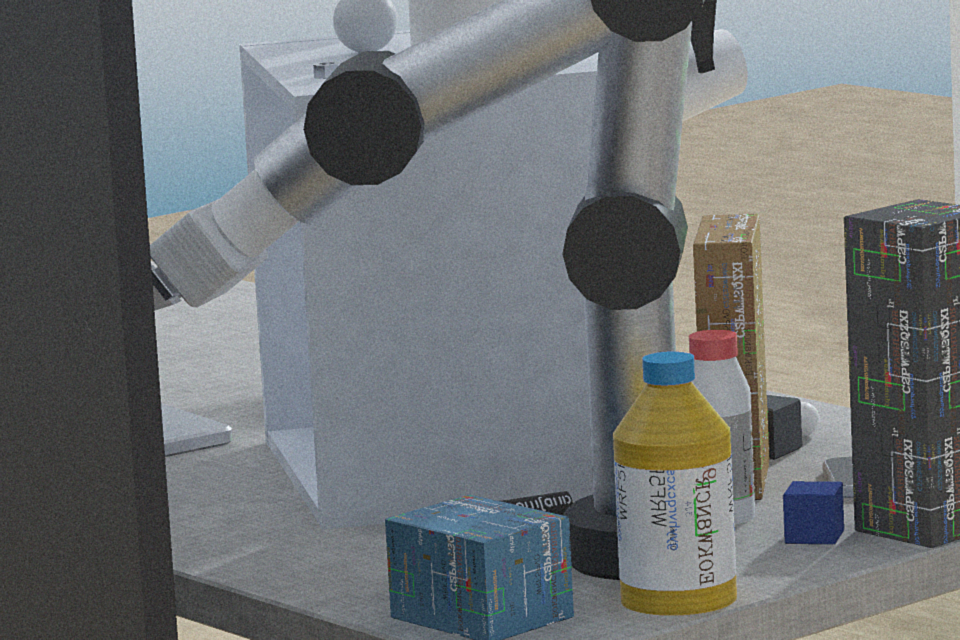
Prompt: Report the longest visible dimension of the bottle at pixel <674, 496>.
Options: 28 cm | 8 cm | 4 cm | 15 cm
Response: 15 cm

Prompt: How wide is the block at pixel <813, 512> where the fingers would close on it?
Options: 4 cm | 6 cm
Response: 4 cm

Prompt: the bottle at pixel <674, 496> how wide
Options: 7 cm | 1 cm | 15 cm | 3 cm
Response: 7 cm

